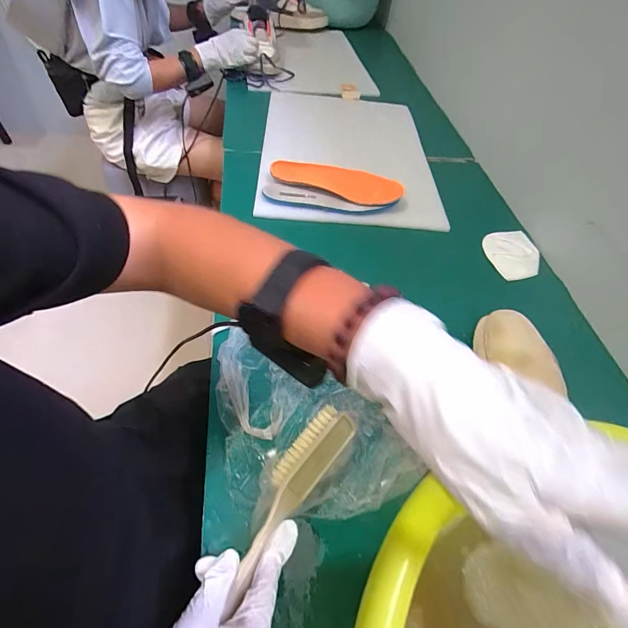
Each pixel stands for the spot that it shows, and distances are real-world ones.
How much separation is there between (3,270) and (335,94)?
3.246 ft

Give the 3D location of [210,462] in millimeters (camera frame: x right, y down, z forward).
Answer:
(-117, 168, 392)

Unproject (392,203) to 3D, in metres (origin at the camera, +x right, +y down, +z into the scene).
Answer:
(0.150, -0.212, 0.664)

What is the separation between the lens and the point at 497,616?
0.292 metres

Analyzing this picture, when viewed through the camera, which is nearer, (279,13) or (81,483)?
(81,483)

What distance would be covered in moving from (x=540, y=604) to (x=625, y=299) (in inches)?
20.56

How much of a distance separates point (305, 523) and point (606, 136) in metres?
1.555

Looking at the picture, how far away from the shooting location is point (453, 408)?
16.3 cm

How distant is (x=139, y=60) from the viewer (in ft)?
2.645

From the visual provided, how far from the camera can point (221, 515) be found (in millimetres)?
358

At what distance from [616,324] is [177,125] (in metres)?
1.167

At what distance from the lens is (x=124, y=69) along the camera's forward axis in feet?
2.634

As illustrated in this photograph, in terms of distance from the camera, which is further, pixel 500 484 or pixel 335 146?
pixel 335 146

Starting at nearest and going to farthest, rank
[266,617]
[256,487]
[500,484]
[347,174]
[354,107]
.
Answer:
[500,484], [266,617], [256,487], [347,174], [354,107]

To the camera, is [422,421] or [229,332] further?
[229,332]

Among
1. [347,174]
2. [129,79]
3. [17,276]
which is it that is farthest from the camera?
[129,79]

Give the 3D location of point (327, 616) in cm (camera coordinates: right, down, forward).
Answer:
(1.3, 28.5, 32.6)

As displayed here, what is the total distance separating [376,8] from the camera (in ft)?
4.501

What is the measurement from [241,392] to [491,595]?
31.5 centimetres

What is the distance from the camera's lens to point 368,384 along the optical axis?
18.0cm

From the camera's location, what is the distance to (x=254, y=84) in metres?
0.934

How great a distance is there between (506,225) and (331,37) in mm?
1003

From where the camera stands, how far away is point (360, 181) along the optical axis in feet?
2.196
